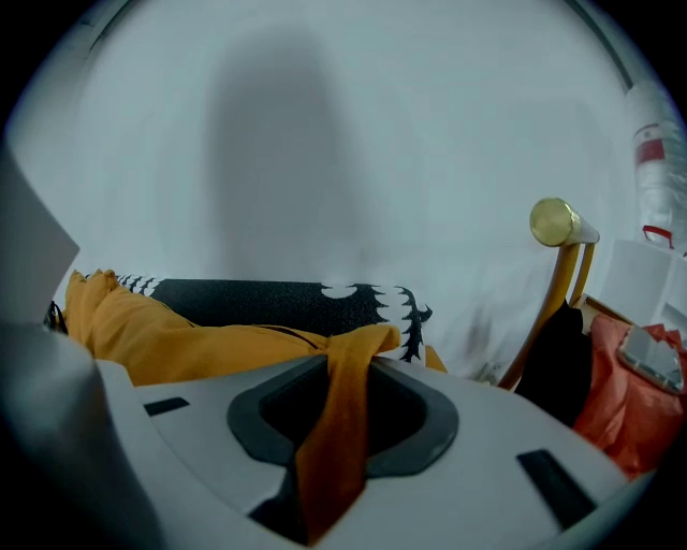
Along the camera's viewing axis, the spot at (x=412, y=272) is 229 mm out.
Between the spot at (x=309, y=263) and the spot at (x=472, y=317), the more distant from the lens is the spot at (x=472, y=317).
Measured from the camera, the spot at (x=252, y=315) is 191 mm away.
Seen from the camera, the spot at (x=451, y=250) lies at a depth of 219 mm.
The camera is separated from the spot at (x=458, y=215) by 201 mm.
